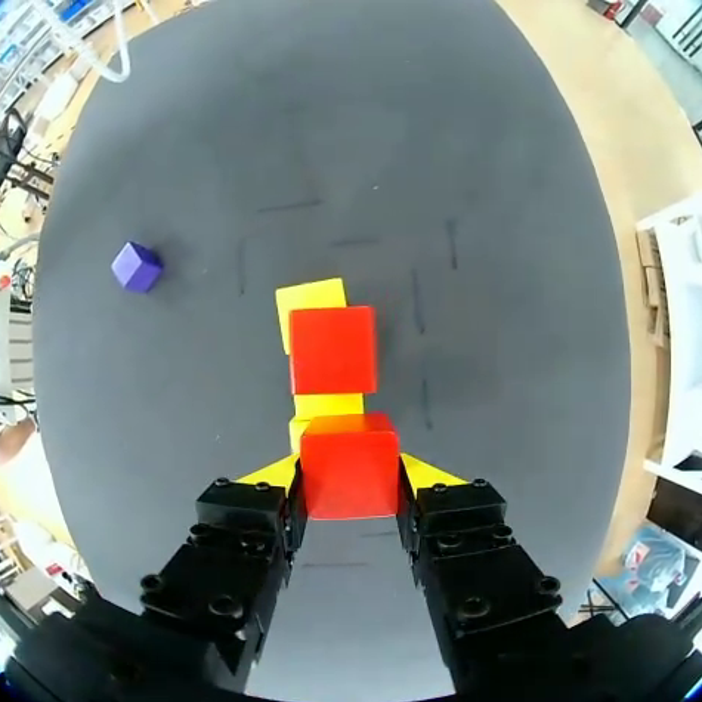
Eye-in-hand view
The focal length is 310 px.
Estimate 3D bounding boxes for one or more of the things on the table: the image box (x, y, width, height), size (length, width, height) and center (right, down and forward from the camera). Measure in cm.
- purple cube: [112, 241, 51, 52], [3.8, 3.5, 3.0], [-18.1, -6.9, 21.5] cm

